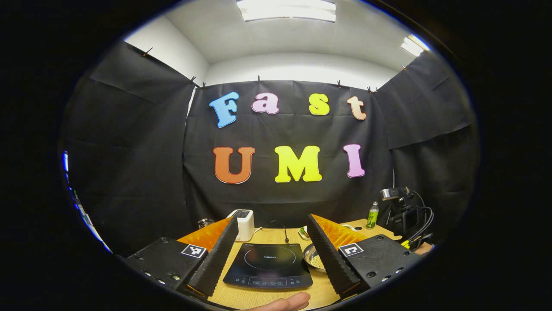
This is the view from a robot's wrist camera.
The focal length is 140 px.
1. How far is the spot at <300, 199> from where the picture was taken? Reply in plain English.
By my estimate, the spot at <300, 199> is 916 mm from the camera.
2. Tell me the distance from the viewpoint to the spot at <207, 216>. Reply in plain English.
The depth of the spot at <207, 216> is 874 mm.
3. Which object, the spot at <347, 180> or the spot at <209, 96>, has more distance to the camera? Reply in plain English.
Of the spot at <347, 180> and the spot at <209, 96>, the one farther from the camera is the spot at <209, 96>.
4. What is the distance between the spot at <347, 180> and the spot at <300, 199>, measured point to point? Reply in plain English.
Straight-line distance, the spot at <347, 180> to the spot at <300, 199>: 394 mm.
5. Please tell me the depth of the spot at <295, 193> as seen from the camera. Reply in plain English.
The distance from the camera to the spot at <295, 193> is 929 mm.
